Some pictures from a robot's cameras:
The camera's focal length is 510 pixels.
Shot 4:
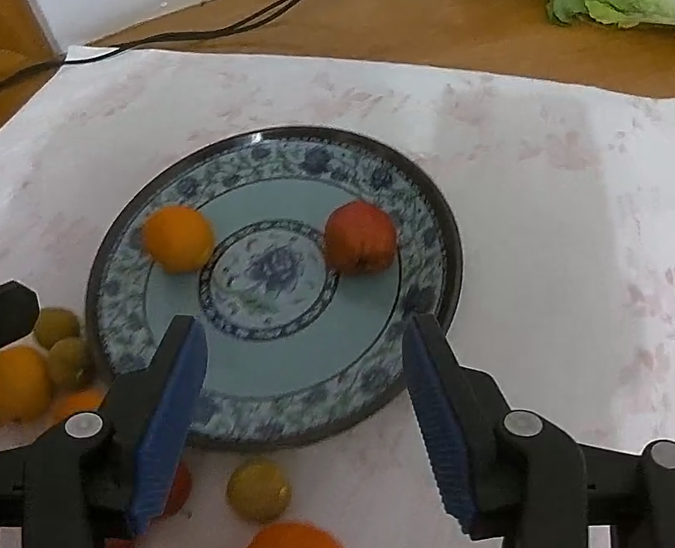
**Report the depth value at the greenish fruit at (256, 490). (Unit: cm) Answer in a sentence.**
It's roughly 16.9 centimetres from the lens.

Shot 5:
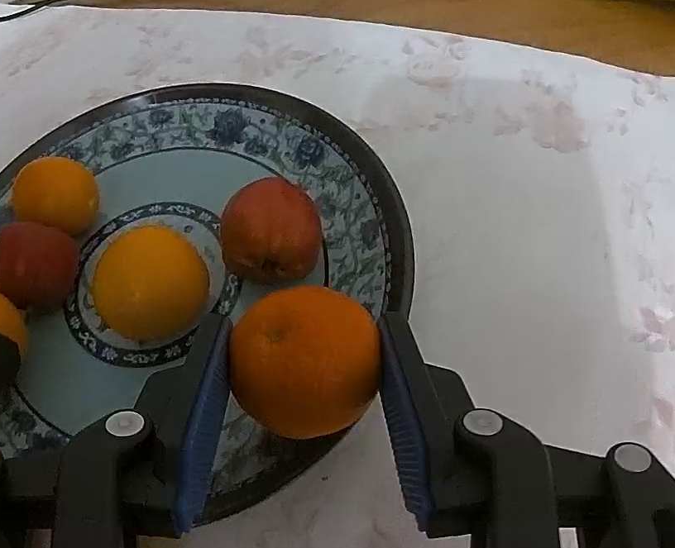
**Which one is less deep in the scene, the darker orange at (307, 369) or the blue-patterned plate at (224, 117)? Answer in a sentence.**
The darker orange is closer.

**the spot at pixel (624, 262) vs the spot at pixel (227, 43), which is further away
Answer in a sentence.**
The spot at pixel (227, 43) is further.

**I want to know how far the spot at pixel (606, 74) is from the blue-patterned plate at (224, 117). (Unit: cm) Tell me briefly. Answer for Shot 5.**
roughly 19.7 centimetres

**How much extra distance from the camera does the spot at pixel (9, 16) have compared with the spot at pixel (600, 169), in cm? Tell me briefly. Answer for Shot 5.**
By about 12.1 centimetres.

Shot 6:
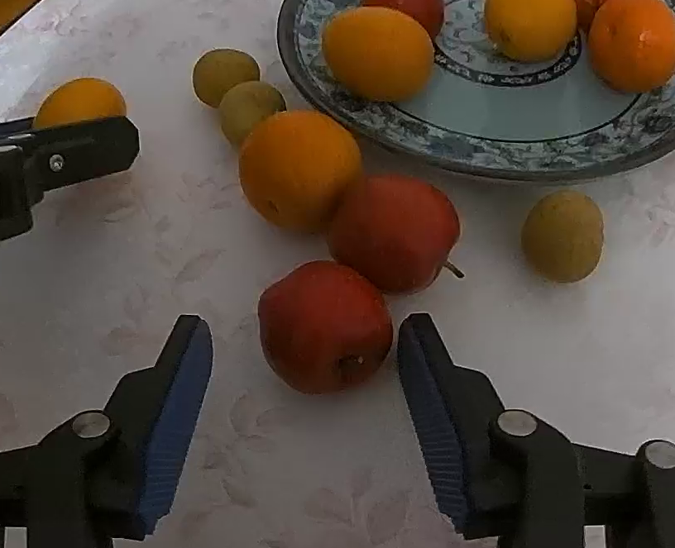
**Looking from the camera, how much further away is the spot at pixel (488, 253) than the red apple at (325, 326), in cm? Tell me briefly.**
Close to 3.0 centimetres.

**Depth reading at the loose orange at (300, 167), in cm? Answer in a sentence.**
The depth is 13.1 centimetres.

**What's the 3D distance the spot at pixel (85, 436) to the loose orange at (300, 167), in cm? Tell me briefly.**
roughly 8.6 centimetres

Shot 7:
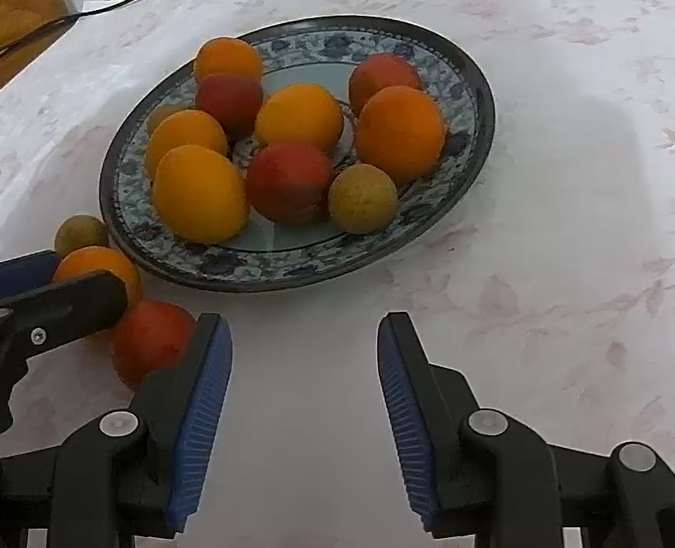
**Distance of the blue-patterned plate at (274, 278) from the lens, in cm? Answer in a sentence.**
It's about 16.9 centimetres away.

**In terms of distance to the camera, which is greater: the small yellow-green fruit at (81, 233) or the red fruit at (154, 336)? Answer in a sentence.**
I think the small yellow-green fruit.

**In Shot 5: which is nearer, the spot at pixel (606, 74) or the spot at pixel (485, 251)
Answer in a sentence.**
I'd say the spot at pixel (485, 251).

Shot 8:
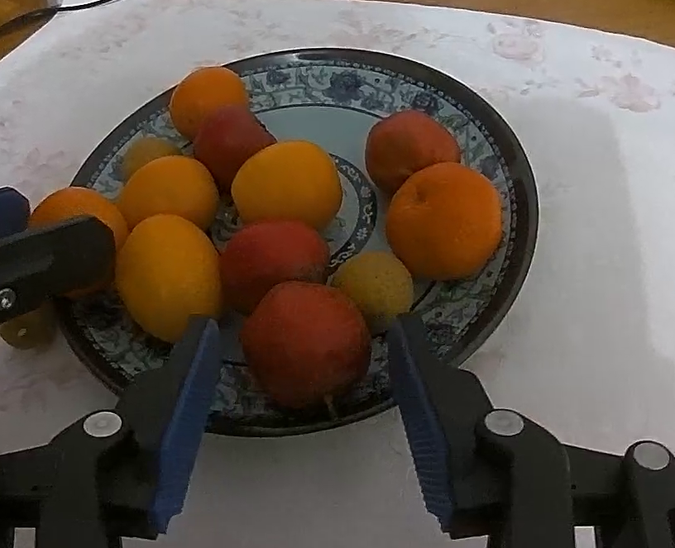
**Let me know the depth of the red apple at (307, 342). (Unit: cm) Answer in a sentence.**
The red apple at (307, 342) sits about 11.6 centimetres away.

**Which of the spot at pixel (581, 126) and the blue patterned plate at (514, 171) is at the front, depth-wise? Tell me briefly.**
The blue patterned plate at (514, 171).

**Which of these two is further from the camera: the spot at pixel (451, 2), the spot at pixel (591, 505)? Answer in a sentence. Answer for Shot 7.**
That's the spot at pixel (451, 2).

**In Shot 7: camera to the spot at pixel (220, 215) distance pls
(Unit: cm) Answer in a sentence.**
That's 17.7 centimetres.

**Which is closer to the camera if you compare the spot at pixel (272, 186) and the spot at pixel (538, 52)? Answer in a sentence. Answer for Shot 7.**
The spot at pixel (272, 186) is closer.

